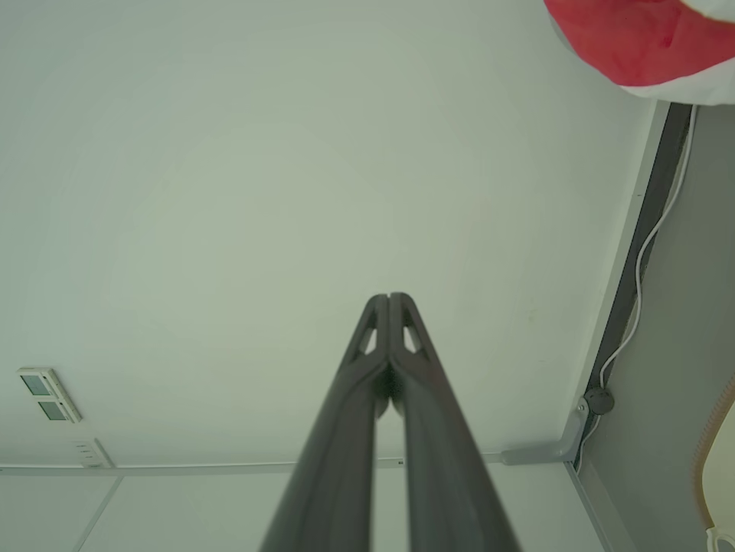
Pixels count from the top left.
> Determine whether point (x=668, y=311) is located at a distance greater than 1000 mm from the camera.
No.
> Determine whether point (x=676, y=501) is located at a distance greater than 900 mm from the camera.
No.
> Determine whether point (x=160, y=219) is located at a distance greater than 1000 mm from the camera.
No.
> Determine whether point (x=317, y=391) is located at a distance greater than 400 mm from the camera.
Yes.
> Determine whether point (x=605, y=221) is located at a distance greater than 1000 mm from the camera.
No.
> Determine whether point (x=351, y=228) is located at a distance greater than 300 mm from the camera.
Yes.
